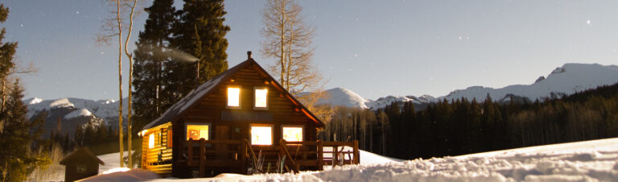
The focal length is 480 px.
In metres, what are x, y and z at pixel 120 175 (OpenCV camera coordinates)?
(-6.86, 3.06, 17.41)

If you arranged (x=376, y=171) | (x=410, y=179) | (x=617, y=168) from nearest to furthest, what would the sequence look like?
(x=617, y=168)
(x=410, y=179)
(x=376, y=171)

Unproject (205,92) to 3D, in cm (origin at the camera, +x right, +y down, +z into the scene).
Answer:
(-485, 6, 2248)

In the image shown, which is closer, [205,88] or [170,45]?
[205,88]

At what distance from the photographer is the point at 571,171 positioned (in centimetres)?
585

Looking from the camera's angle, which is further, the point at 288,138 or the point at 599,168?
the point at 288,138

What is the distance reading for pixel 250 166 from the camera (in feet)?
62.3

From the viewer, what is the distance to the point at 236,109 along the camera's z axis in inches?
925

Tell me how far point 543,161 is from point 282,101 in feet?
61.4

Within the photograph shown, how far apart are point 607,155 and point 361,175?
12.5 ft

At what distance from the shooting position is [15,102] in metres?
34.2

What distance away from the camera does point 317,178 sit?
9.17m

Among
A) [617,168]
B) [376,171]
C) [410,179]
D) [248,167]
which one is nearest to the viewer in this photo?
[617,168]

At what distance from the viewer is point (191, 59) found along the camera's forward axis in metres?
36.3

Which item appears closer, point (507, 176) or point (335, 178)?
point (507, 176)

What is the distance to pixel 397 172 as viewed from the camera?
816 cm

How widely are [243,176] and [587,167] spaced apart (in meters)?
8.89

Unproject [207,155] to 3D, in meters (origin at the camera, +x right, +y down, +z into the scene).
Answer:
(-4.84, 3.08, 22.77)

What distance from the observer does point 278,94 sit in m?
24.6

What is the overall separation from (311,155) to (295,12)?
38.7ft

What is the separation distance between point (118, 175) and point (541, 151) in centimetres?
1421

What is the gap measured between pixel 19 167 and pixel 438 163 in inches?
1175

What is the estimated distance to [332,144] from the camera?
2042 centimetres
